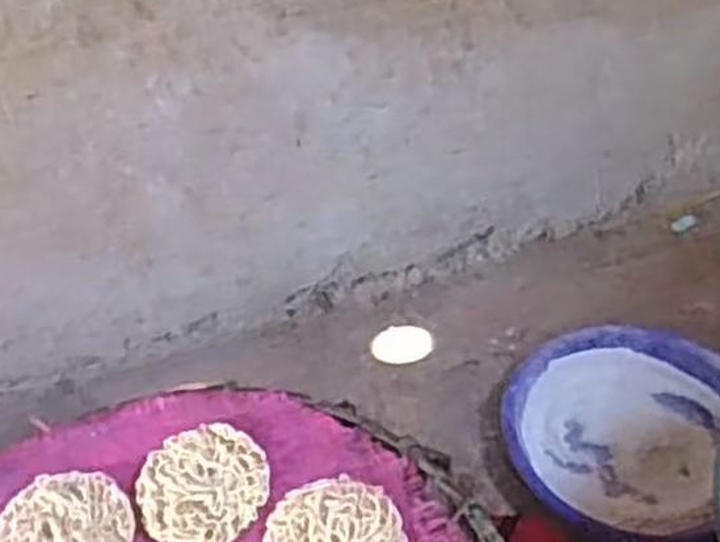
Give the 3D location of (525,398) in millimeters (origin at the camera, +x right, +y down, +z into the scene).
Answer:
(146, 112, 867)

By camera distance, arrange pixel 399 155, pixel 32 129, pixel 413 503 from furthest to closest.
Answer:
pixel 399 155
pixel 32 129
pixel 413 503

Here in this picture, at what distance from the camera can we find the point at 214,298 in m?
0.885

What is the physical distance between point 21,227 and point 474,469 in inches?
16.48

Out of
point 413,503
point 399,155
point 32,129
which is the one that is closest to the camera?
point 413,503

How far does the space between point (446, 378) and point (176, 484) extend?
14.89 inches

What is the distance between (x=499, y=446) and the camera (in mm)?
837

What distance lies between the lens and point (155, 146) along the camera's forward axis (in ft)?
2.531

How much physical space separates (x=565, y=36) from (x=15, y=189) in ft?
1.573

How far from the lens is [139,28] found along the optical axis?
0.704m

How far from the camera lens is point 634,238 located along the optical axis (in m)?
1.023

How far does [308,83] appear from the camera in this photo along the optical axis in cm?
78.3

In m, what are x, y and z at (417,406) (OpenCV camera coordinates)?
(0.051, 0.120, 0.878)

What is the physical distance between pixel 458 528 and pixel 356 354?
15.27 inches

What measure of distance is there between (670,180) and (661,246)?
0.068 meters

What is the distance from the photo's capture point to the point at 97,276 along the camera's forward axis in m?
0.825

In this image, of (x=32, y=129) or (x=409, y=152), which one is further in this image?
(x=409, y=152)

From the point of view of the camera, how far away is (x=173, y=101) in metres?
0.752

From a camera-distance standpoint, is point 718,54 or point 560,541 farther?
point 718,54

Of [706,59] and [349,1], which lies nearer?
[349,1]

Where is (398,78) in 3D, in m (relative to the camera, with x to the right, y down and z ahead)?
(0.032, -0.162, 0.817)

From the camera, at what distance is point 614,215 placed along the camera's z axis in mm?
1017

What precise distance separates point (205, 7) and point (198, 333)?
0.317 metres
